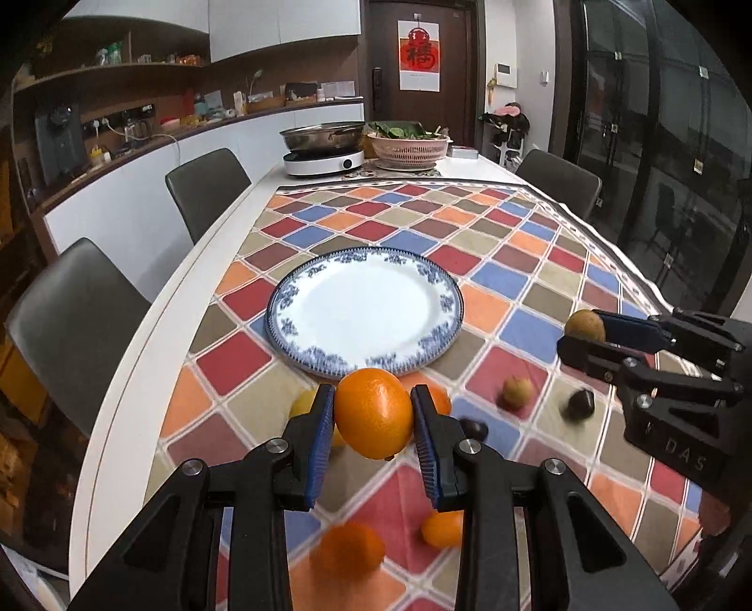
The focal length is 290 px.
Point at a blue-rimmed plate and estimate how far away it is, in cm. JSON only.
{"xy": [348, 310], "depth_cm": 32.0}
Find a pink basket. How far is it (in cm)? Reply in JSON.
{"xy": [413, 153], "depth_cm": 70.1}
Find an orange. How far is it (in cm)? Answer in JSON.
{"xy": [372, 403], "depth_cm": 10.0}
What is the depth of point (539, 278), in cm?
36.5
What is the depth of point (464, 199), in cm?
58.8
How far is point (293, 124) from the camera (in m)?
1.55
